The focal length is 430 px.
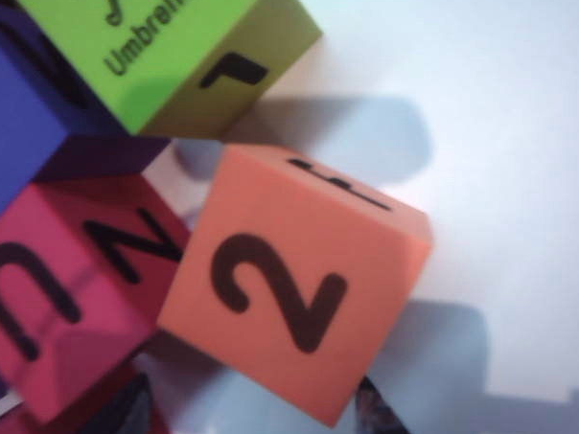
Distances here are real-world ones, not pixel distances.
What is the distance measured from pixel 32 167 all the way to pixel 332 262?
0.264ft

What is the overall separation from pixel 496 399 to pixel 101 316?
12.2cm

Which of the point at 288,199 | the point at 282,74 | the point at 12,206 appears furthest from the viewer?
the point at 282,74

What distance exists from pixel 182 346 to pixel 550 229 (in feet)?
0.435

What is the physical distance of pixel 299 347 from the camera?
9.9 cm

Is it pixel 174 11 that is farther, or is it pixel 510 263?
pixel 510 263

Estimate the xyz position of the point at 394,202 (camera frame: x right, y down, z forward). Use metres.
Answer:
(0.031, -0.004, 0.127)

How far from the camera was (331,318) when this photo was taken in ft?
0.315

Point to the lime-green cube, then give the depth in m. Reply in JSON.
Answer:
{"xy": [162, 49], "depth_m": 0.099}

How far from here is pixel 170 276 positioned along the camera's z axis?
0.133 metres

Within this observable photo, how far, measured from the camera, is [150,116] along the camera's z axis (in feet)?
0.337

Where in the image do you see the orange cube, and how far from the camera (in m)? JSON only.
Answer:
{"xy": [295, 293], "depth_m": 0.097}

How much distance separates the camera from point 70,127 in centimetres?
11.0

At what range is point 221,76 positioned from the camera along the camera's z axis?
110 millimetres

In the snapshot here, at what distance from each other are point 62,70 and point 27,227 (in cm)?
4.7

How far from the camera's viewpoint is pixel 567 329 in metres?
0.130

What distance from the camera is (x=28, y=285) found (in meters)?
0.119

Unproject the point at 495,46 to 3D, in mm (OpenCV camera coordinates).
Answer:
(59, -49, 125)

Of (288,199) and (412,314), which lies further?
(412,314)
